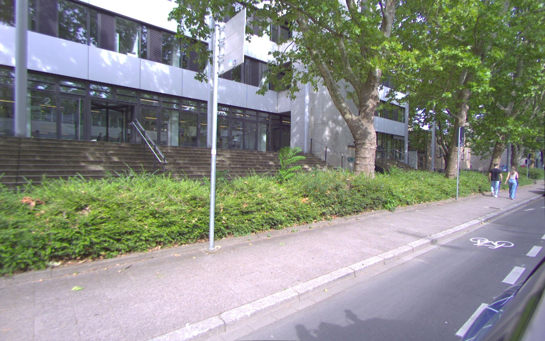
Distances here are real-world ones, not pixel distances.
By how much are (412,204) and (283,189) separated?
18.6 feet

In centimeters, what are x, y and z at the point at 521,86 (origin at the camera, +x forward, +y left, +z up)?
(1727, -1548, 476)

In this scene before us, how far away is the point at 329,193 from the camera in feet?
23.4

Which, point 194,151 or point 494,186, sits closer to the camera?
point 194,151

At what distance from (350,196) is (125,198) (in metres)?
5.51

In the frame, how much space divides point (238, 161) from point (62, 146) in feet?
23.1

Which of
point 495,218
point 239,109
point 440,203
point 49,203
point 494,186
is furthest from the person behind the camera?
point 239,109

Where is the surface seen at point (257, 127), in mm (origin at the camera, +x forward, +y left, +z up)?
(21901, 862, 2987)

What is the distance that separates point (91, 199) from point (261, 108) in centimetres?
1834

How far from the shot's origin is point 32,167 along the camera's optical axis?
850 cm

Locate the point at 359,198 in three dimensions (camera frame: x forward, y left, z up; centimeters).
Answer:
(764, -245, -81)

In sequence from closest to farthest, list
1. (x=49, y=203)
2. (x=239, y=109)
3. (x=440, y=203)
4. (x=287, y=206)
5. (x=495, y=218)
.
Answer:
1. (x=49, y=203)
2. (x=287, y=206)
3. (x=495, y=218)
4. (x=440, y=203)
5. (x=239, y=109)

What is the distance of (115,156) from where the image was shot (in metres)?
10.5

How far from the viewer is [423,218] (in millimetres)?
7785

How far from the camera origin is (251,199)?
5.86 meters

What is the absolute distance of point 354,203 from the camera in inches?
302

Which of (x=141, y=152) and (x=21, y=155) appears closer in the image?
(x=21, y=155)

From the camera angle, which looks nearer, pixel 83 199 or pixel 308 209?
pixel 83 199

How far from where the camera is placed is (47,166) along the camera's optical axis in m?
8.73

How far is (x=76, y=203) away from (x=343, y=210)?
5.74 metres

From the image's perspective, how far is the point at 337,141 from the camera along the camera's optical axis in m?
20.1

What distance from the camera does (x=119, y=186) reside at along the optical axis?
5.41 meters

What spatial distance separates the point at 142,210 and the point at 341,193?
499 centimetres
